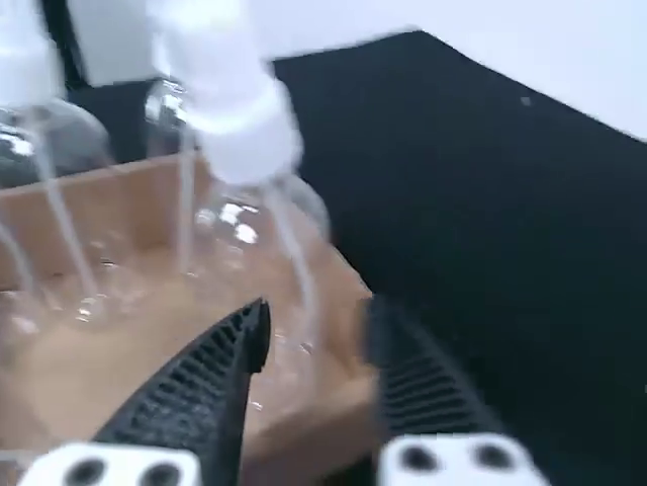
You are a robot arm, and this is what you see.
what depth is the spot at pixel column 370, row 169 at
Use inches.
12.2 in

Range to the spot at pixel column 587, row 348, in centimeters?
20.8 cm

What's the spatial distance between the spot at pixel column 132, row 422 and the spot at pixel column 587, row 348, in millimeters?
199 mm

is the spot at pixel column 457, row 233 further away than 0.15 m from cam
Yes

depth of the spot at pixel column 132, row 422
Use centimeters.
8.6 cm

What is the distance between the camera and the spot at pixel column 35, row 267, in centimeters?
22.1 cm

